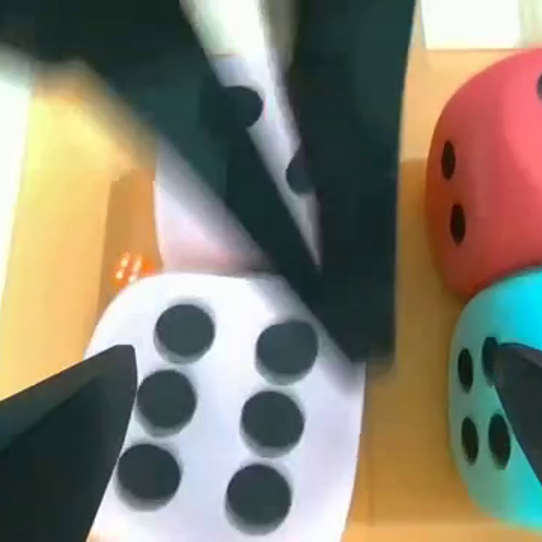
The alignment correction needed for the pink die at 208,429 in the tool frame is 2.9 centimeters to the left and 2.7 centimeters down.
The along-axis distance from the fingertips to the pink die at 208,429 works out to 1.1 centimeters.
